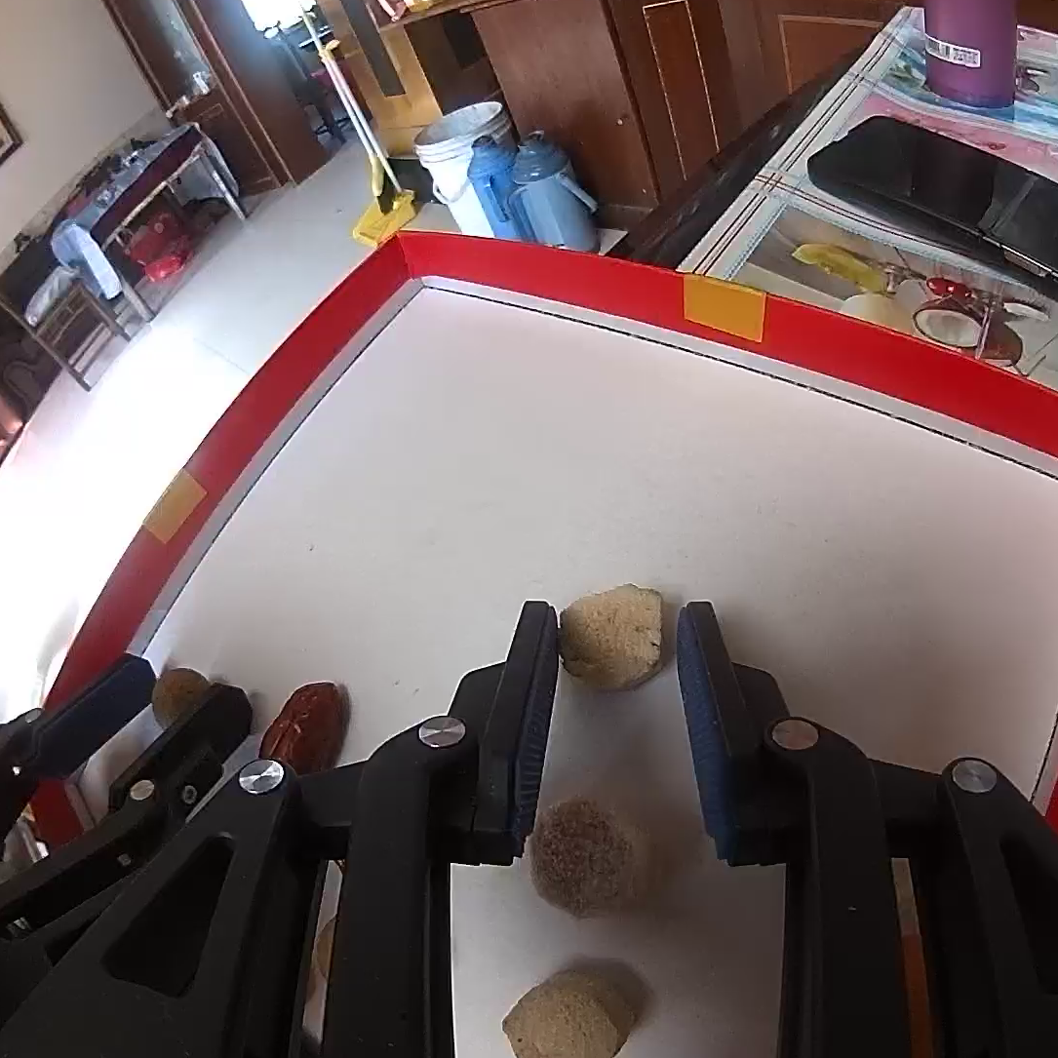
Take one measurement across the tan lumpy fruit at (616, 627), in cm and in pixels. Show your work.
Real size ≈ 2.3 cm
Edge pixels: (616, 586), (616, 690)
Size in the image = 690 - 586 = 104 px
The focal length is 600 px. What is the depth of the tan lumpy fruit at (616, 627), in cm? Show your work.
Distance = focal length * real size / size in the image = 600 * 2.3 / 104 = 13.3 cm
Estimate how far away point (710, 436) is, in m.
0.163
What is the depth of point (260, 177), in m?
2.917
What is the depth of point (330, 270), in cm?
197.8
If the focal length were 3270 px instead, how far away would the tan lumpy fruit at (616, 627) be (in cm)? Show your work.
Distance = focal length * real size / size in the image = 3270 * 2.3 / 104 = 72.3 cm
